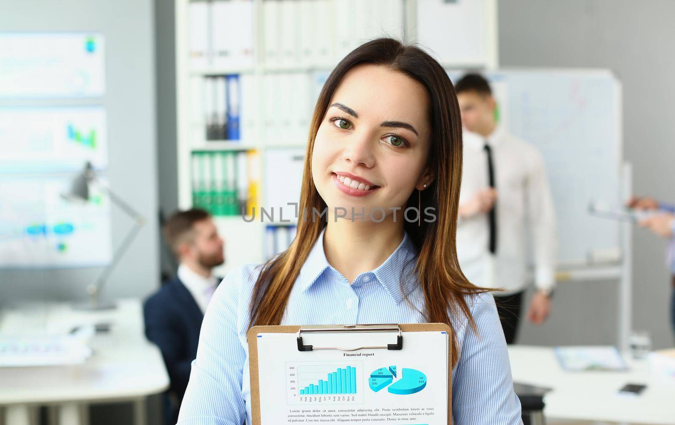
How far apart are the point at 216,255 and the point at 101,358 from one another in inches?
28.1

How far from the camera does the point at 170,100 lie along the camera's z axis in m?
3.94

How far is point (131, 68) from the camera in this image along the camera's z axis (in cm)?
362

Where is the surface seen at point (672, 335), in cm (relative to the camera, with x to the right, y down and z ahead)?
(242, 89, 462)

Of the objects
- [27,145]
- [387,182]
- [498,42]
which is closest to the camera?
[387,182]

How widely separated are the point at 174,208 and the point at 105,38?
1083 mm

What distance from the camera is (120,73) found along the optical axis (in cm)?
362

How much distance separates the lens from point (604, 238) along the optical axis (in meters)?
3.81

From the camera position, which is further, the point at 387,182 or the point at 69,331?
the point at 69,331

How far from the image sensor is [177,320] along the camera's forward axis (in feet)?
8.41

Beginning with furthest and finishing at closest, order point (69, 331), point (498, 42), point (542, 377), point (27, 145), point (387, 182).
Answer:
point (498, 42), point (27, 145), point (69, 331), point (542, 377), point (387, 182)

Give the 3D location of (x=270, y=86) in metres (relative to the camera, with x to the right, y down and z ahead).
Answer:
(-0.36, -0.68, 3.46)

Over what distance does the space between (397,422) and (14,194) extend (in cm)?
208

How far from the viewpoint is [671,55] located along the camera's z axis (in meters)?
4.53

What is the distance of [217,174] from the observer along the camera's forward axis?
3.47 m

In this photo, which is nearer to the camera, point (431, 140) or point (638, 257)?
point (431, 140)

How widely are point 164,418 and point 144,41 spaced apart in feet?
7.10

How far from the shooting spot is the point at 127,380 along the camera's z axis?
208 cm

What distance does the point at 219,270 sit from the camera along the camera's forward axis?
3510 mm

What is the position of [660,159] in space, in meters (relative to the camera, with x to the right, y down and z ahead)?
(2.30, -0.38, 4.57)

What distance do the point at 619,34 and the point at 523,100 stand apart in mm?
1341

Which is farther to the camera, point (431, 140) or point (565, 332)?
point (565, 332)

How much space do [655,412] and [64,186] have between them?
9.48 ft
